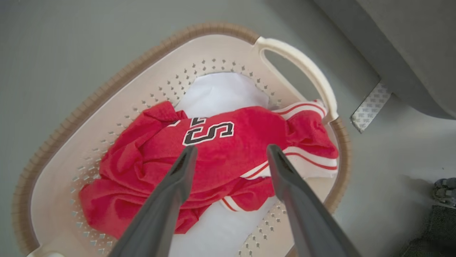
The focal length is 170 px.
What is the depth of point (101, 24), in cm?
31.8
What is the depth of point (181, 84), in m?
0.24
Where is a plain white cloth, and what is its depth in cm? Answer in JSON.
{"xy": [221, 92], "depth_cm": 26.6}
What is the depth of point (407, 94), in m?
0.31
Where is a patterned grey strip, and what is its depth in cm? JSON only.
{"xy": [368, 110], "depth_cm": 36.1}
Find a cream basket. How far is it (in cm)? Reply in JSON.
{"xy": [295, 61], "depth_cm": 16.5}
